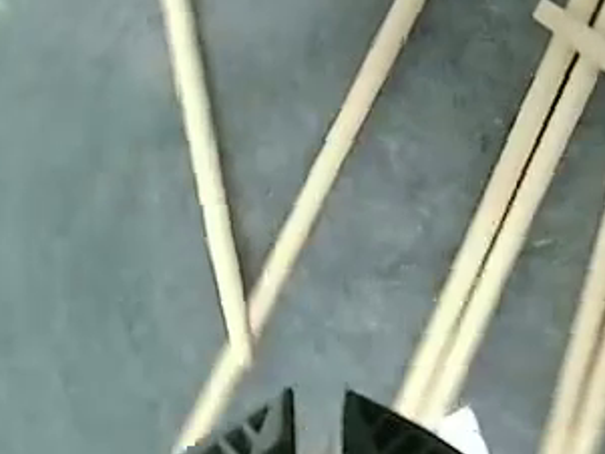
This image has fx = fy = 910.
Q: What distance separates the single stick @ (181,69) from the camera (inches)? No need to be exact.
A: 7
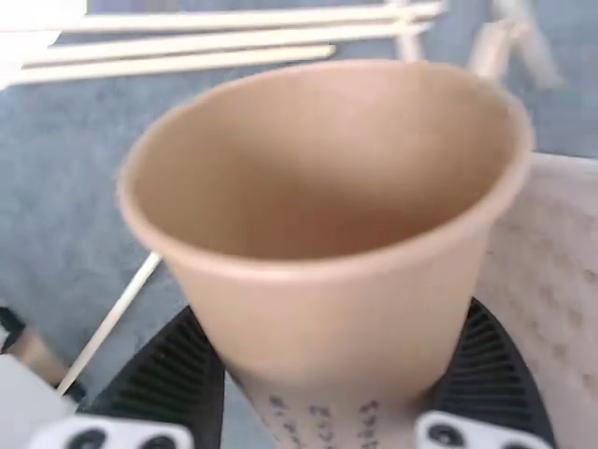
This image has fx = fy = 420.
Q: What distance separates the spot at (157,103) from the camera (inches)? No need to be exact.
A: 7
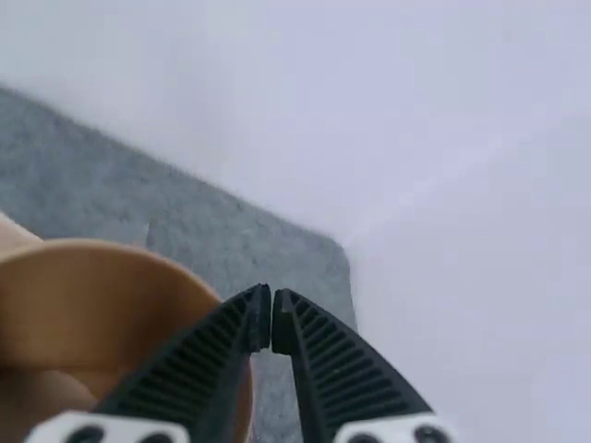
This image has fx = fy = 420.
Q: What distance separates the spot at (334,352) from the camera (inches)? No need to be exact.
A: 4
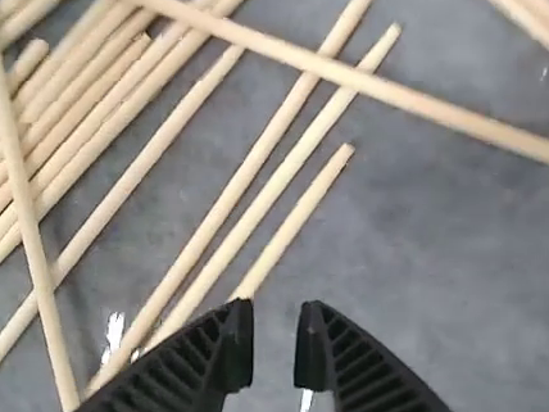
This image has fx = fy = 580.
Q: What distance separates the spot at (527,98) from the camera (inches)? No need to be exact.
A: 7
